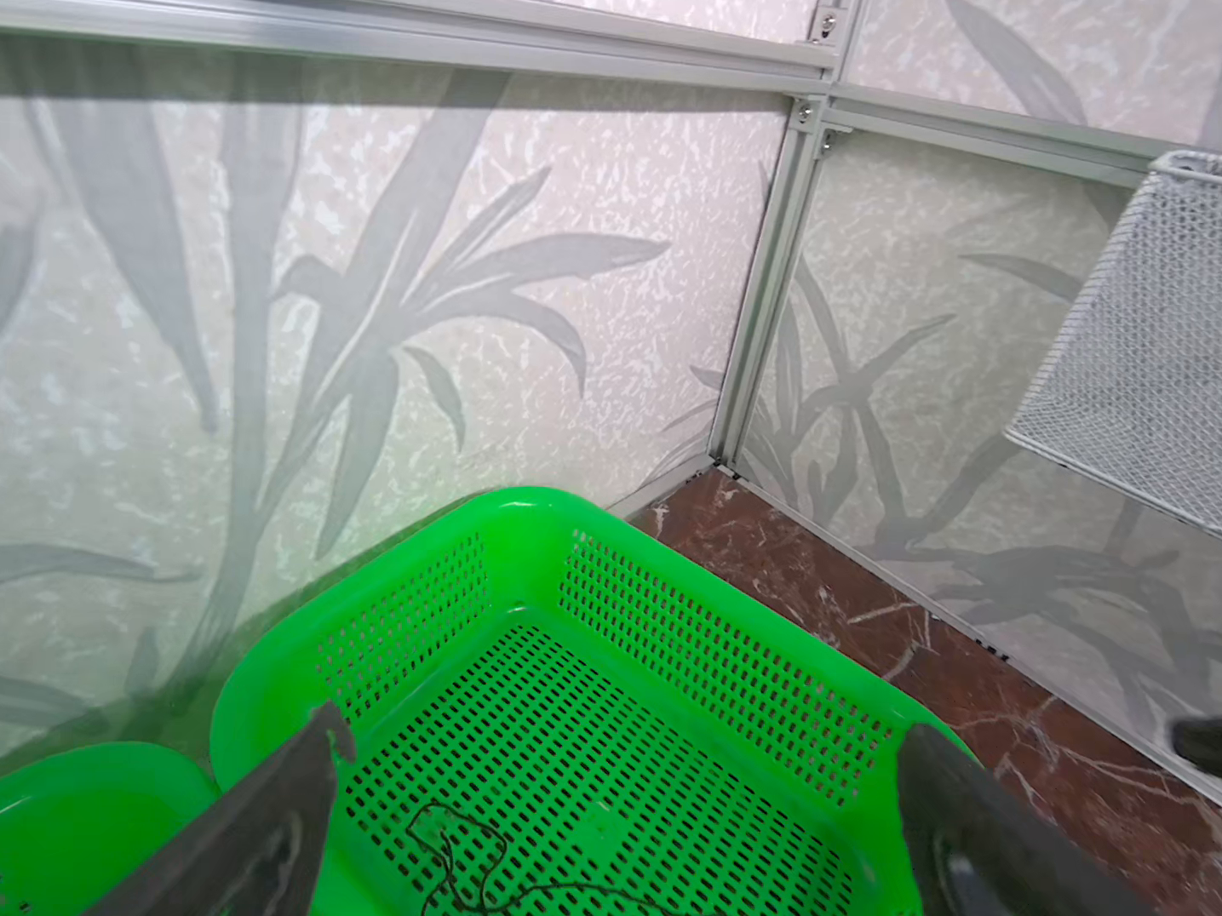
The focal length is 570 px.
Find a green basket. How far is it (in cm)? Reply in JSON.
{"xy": [627, 765], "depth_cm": 38.0}
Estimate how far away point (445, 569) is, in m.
0.40
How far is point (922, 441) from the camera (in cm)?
57.3
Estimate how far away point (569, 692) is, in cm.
41.7
